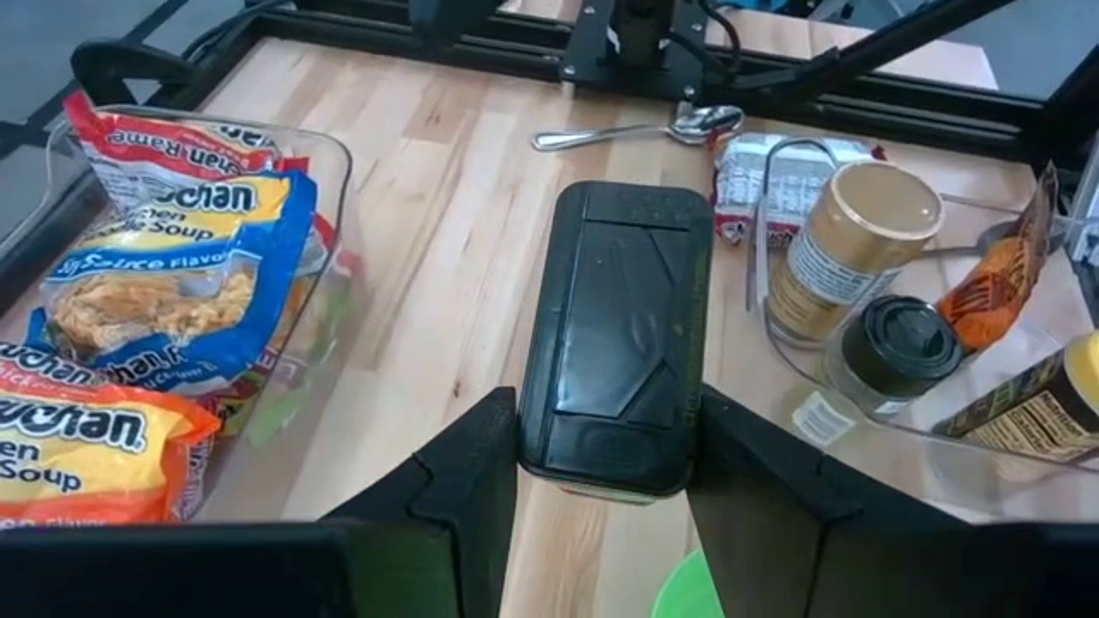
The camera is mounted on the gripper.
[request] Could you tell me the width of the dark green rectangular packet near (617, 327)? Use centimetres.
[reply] 3.0
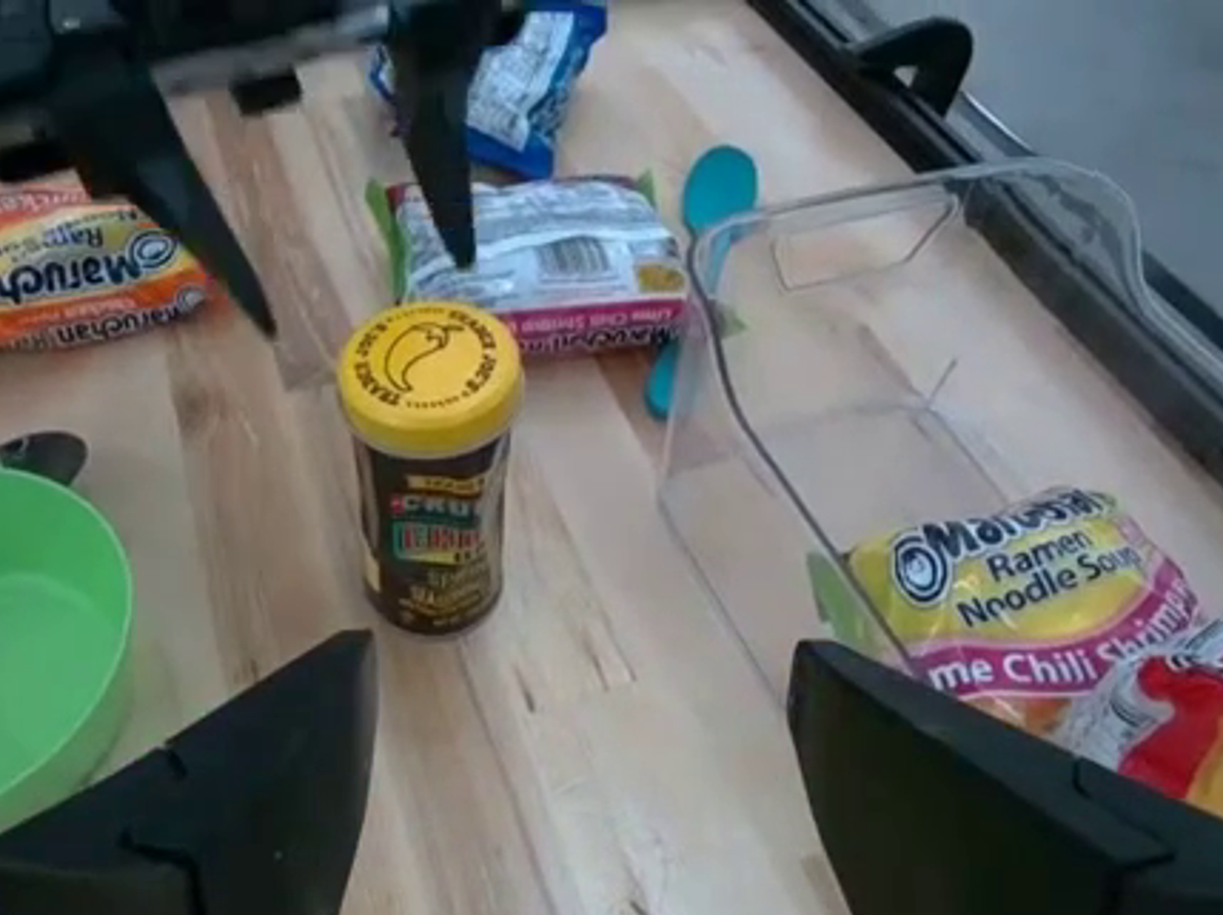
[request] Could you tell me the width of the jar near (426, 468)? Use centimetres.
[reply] 4.1
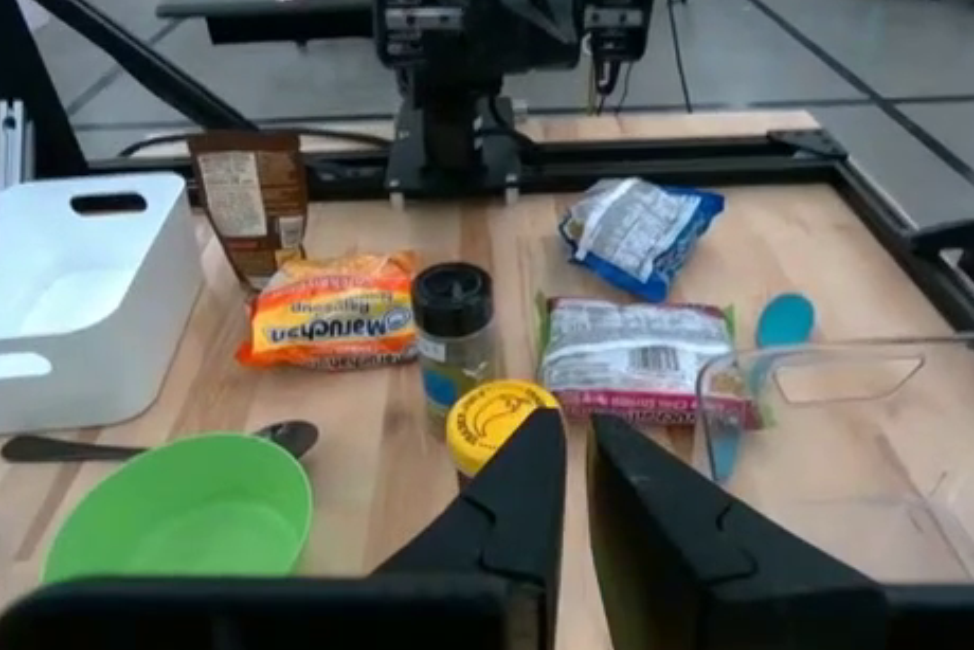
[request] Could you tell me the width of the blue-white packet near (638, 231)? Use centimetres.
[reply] 9.8
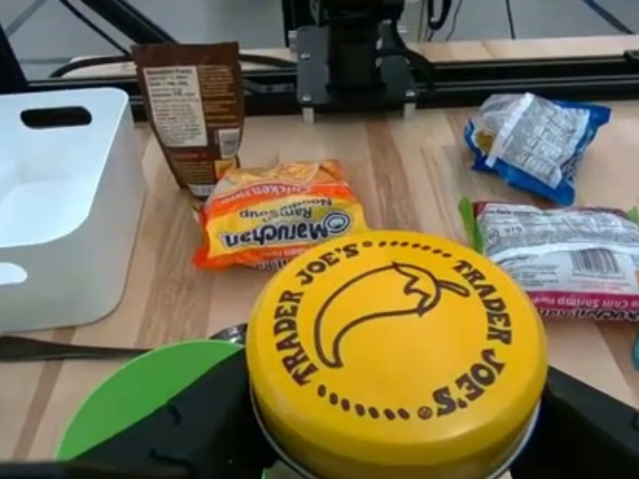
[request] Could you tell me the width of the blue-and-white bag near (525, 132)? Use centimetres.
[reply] 9.9
